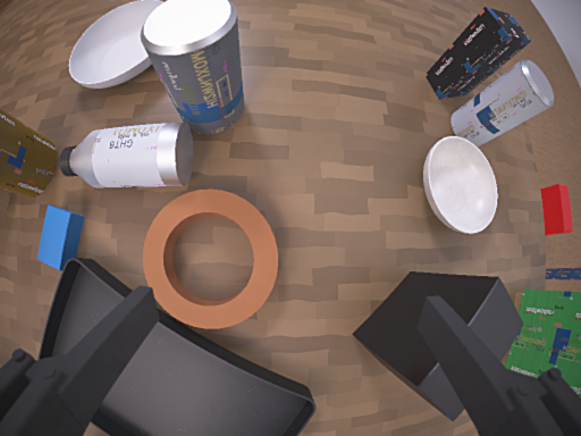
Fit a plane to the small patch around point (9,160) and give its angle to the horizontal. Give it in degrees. 90°
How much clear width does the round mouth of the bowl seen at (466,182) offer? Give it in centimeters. 10 cm
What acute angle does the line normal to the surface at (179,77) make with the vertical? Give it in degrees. 90°
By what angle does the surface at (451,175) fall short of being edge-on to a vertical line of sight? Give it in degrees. 90°
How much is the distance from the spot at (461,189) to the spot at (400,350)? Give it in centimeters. 20 cm
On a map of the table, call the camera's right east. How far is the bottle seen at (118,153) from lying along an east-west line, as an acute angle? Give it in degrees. 0°
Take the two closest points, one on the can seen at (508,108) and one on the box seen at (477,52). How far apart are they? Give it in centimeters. 2 cm
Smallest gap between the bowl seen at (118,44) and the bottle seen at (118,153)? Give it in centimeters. 6 cm
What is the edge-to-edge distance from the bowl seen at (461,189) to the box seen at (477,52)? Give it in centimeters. 7 cm
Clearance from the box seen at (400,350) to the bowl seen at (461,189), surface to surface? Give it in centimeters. 5 cm
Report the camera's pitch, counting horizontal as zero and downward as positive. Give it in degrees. 80°
